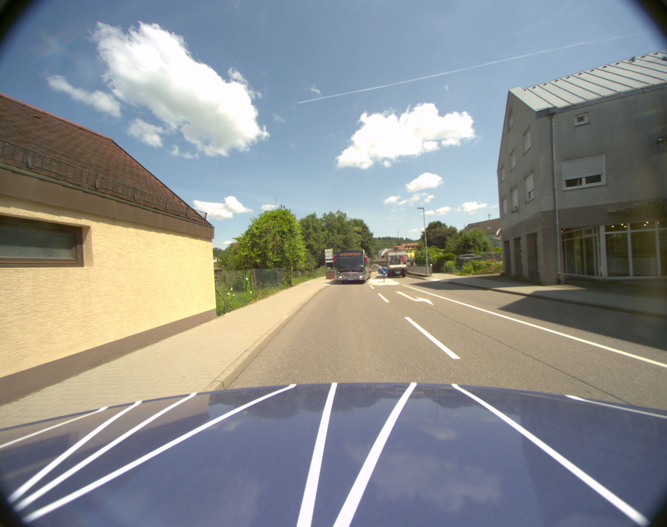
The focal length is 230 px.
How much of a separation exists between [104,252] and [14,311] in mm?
1270

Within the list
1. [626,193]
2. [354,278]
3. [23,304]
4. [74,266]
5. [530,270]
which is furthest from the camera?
[354,278]

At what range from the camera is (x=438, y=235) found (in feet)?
248

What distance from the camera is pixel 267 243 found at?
15.6 meters

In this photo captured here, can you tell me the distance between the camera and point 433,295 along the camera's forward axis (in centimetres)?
1219

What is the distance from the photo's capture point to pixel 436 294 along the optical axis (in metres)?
12.7

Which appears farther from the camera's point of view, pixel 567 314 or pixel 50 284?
pixel 567 314

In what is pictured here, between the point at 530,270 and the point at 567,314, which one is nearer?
the point at 567,314

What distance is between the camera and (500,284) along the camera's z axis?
14546mm

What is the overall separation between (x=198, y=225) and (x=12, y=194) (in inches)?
150

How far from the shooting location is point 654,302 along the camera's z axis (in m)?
7.40

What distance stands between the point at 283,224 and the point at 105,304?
44.8 ft

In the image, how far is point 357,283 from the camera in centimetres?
2285

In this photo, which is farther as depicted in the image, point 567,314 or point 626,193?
point 626,193

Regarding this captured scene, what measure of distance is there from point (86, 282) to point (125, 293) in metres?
0.64

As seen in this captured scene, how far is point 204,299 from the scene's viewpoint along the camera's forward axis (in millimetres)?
6201

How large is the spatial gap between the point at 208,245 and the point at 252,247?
10.3 meters

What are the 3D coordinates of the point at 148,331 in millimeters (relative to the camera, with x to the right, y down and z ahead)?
(-3500, 1235, 4408)

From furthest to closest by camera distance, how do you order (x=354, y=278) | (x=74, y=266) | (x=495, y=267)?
(x=495, y=267) → (x=354, y=278) → (x=74, y=266)

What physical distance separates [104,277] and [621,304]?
13423 mm

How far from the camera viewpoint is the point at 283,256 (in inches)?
639

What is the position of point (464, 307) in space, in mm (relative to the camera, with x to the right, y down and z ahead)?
(4852, 1541, 8740)

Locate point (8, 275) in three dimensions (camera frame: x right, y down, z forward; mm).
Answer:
(-3804, 106, 2727)
